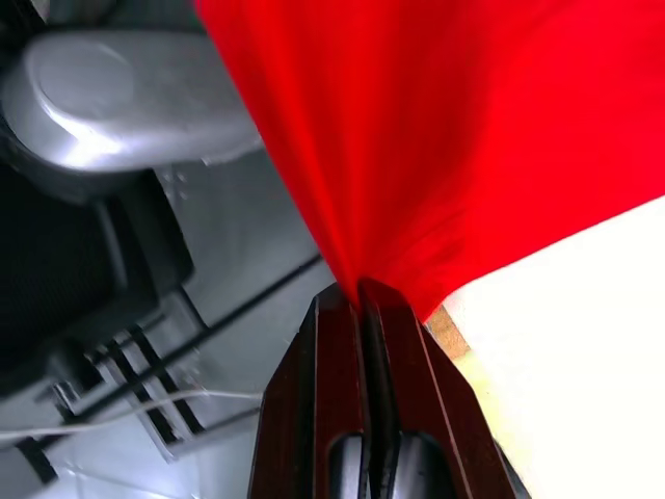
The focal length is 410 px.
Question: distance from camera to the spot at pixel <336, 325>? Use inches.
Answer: 2.9

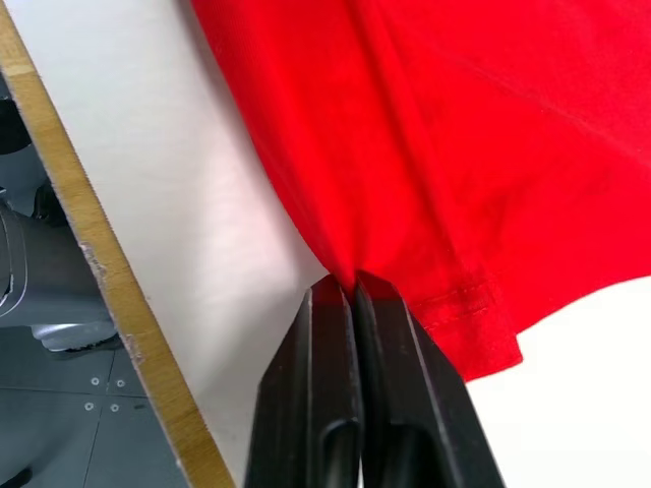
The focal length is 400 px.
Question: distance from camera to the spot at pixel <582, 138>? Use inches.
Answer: 5.1

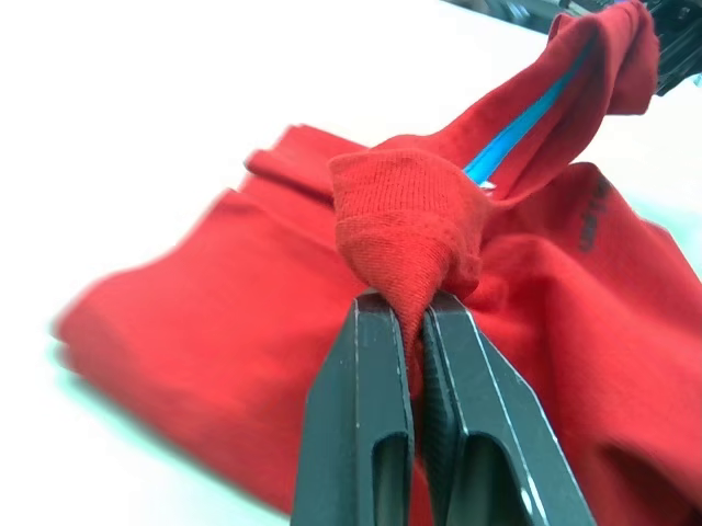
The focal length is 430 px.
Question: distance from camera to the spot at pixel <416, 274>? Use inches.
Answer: 3.0

